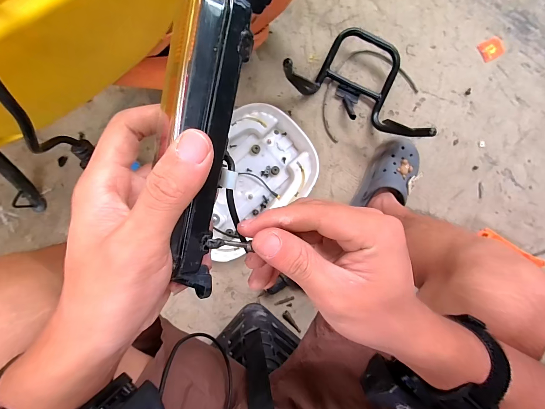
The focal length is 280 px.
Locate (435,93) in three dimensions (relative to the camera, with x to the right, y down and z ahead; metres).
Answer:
(0.425, -0.291, 0.730)

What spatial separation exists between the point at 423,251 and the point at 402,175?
0.996 feet

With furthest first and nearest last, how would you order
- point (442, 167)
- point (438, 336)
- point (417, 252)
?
point (442, 167), point (417, 252), point (438, 336)

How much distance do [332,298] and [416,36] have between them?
2.743 feet

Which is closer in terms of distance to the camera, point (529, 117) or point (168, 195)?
point (168, 195)

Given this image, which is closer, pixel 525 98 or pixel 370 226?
pixel 370 226

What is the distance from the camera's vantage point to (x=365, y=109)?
0.714 metres

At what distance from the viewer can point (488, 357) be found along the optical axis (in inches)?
7.44

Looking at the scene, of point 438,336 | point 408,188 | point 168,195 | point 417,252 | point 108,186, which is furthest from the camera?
point 408,188

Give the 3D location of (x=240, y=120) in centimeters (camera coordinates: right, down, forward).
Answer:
(-7.5, -19.4, 64.5)

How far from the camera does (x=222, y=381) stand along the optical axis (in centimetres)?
41.6

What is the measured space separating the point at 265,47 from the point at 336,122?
254 millimetres

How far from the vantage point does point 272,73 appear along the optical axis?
68.4 centimetres

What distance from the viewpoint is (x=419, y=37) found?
0.737m

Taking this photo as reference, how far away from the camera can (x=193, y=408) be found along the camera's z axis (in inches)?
13.48

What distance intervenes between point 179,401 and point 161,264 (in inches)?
11.43

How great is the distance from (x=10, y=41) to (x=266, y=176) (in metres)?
0.532

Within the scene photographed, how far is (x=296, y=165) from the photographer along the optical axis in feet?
2.161

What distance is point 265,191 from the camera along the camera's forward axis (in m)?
0.664

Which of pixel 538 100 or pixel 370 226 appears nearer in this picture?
pixel 370 226

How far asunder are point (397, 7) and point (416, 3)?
0.187 feet

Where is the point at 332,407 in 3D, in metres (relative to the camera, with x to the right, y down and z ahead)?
(0.069, 0.231, 0.317)

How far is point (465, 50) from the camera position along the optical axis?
2.465 ft
